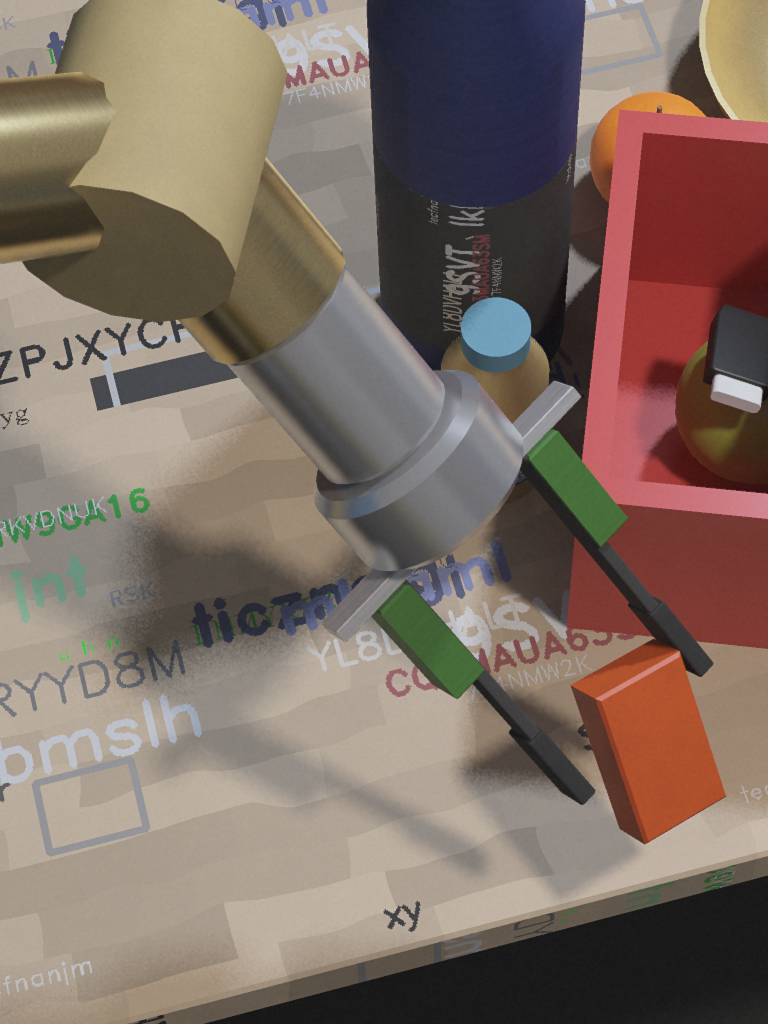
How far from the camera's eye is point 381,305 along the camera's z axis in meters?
1.184

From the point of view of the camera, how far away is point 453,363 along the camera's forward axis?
1085 mm

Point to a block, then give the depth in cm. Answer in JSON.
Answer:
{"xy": [648, 740], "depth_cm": 95.8}

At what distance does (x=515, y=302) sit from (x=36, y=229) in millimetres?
374

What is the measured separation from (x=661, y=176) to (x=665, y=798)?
312 mm

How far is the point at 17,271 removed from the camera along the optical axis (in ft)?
4.019

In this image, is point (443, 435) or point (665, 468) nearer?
point (443, 435)

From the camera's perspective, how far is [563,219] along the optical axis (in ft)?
3.591

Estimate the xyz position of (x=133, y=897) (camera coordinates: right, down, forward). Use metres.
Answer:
(-0.107, 0.165, 1.069)

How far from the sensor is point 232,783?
109.3cm

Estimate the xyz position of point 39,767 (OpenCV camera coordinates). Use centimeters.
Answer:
(-15.2, 11.3, 109.9)

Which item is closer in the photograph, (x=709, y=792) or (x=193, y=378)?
(x=709, y=792)

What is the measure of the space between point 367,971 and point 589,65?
0.487m

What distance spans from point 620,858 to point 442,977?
2.360ft

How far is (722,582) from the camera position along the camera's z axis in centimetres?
106.7

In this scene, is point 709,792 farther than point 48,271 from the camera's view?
Yes

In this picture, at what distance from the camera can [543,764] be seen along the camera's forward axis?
94.7cm

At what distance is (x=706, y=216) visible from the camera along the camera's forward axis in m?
1.156
